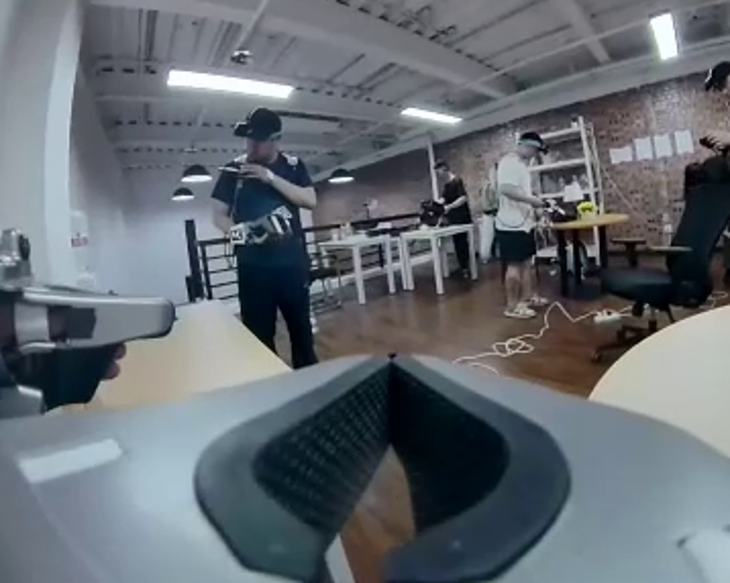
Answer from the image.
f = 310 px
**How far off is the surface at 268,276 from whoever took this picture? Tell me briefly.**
The surface at 268,276 sits 153.9 centimetres from the camera.

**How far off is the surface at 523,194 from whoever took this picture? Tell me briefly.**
The surface at 523,194 sits 217.0 centimetres from the camera.

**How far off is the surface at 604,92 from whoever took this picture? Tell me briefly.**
The surface at 604,92 sits 277.3 centimetres from the camera.

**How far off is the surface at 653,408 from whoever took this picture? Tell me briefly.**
The surface at 653,408 sits 33.0 centimetres from the camera.

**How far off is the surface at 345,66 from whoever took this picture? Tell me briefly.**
The surface at 345,66 sits 302.5 centimetres from the camera.

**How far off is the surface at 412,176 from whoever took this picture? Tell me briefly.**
The surface at 412,176 sits 521.4 centimetres from the camera.

